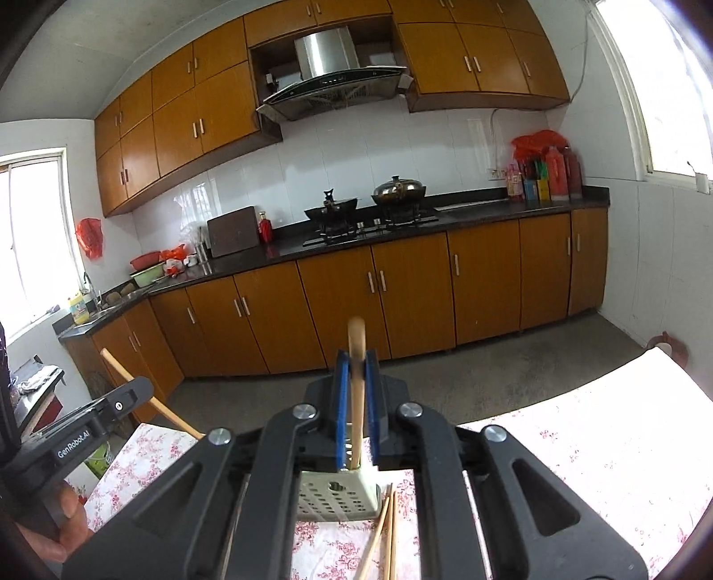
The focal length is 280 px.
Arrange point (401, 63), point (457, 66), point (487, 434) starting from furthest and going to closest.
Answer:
1. point (401, 63)
2. point (457, 66)
3. point (487, 434)

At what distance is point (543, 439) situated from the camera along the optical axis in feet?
0.945

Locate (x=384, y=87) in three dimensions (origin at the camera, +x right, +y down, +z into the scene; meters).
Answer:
(0.173, -1.202, 1.285)

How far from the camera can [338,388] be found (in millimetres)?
94

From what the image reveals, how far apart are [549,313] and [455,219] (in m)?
0.841

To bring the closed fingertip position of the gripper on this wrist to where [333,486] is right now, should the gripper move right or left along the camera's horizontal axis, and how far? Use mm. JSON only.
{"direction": "left", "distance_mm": 22}

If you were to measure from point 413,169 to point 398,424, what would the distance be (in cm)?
184.0

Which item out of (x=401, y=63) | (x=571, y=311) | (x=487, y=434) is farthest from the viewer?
(x=571, y=311)

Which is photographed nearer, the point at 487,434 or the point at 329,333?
the point at 487,434

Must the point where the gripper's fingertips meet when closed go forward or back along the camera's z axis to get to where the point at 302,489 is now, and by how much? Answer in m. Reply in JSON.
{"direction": "forward", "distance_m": 0.089}

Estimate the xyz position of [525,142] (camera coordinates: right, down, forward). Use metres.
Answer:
(1.175, -1.028, 1.415)

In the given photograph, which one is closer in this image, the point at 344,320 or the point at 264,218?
the point at 344,320

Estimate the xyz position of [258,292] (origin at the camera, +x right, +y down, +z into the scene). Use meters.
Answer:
(-0.523, 0.010, 1.412)

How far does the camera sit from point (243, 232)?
1809 mm

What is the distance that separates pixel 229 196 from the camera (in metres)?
1.798

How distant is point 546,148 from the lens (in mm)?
1276

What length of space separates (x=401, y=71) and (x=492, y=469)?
5.213 feet

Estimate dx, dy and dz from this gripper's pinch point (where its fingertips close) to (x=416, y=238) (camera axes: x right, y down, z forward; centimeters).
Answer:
(29.2, -28.6, 114.4)

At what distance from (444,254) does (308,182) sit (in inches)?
40.99

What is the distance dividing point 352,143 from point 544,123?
151.4 centimetres

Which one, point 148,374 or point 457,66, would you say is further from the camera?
point 148,374

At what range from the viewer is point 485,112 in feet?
4.834

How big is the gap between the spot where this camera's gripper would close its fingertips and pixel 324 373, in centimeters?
154.4

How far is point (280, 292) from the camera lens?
1.406 meters

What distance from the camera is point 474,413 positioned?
1.059 meters

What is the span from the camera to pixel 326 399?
0.090m

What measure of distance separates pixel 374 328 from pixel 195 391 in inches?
52.53
